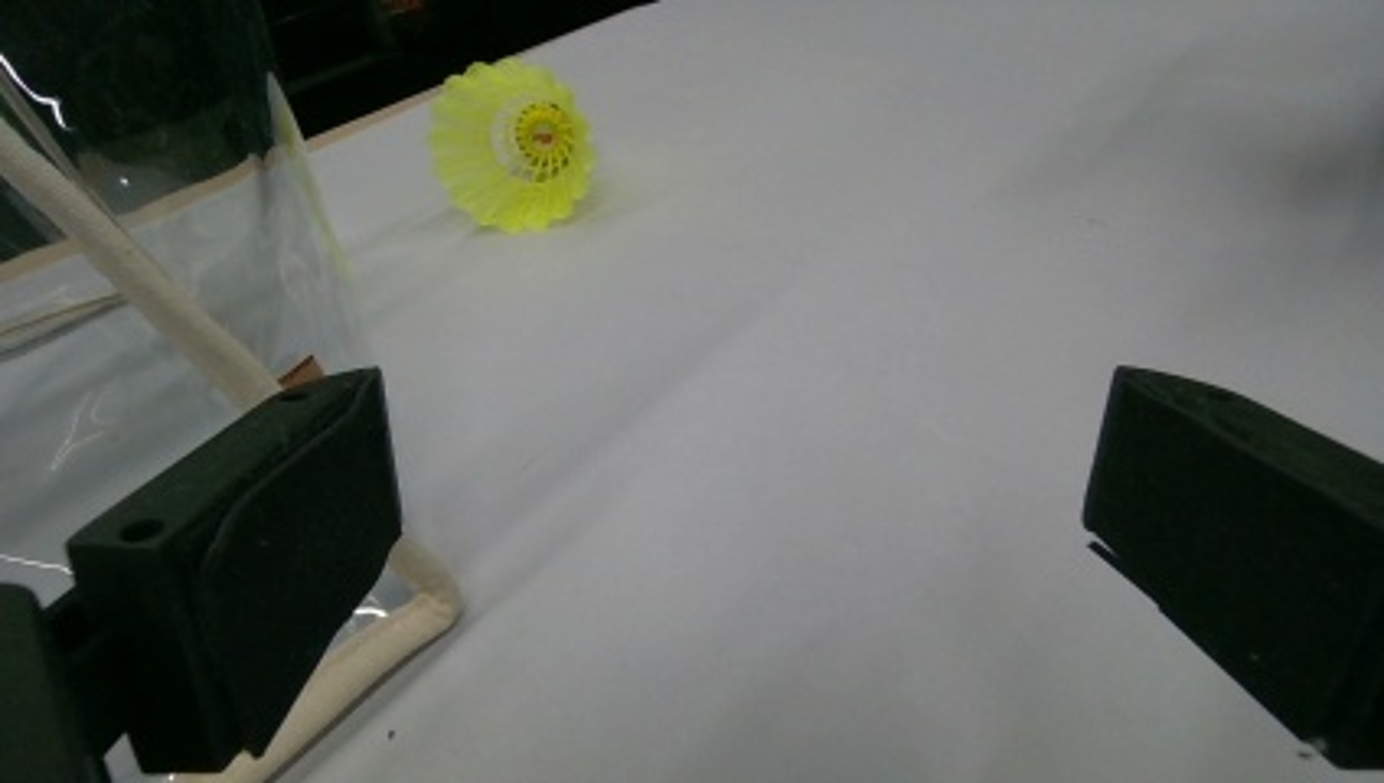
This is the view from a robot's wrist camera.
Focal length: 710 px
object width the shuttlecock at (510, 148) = 0.06 meters
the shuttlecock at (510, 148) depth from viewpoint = 0.29 meters
